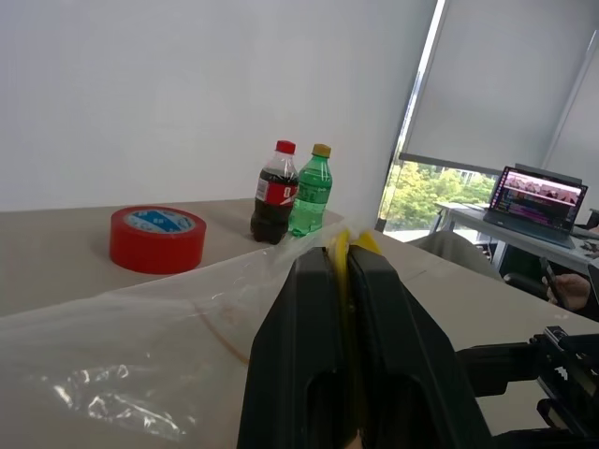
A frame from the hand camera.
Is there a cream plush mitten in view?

no

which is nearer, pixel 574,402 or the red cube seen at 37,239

This photo doesn't show any red cube.

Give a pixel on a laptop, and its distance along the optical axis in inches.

540,198, 51.3 inches

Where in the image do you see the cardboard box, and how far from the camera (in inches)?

There isn't a cardboard box in this view.

